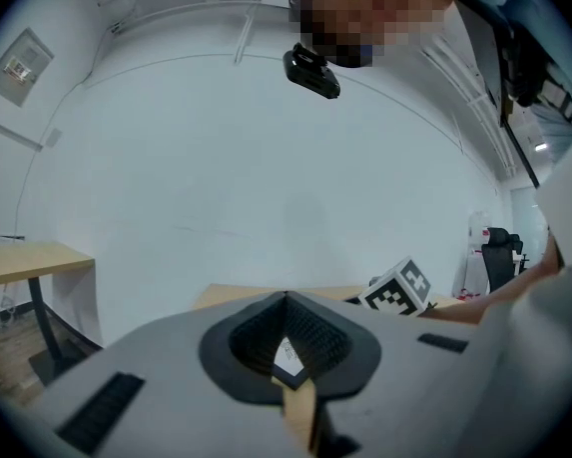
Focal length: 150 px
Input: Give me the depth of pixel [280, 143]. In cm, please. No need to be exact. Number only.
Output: 57
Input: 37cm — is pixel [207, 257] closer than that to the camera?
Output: Nope
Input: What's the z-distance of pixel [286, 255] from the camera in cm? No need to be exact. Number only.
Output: 64
